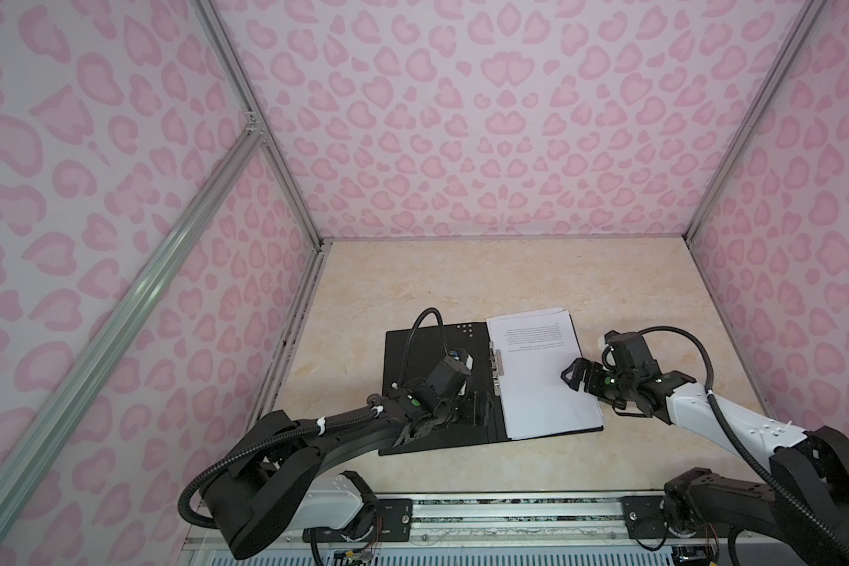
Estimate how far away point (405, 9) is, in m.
0.801
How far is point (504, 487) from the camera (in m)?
0.787
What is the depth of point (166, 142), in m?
0.709
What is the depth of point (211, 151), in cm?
81.5
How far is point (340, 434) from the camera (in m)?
0.499
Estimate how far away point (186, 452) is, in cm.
75.4
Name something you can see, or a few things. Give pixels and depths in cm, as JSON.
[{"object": "diagonal aluminium frame bar", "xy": [87, 367], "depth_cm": 53.2}]
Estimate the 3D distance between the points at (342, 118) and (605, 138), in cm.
66.6
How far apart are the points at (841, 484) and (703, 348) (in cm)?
27.9
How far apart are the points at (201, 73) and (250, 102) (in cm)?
12.0
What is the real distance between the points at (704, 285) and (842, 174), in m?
0.466
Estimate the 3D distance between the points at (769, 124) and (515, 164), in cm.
60.8
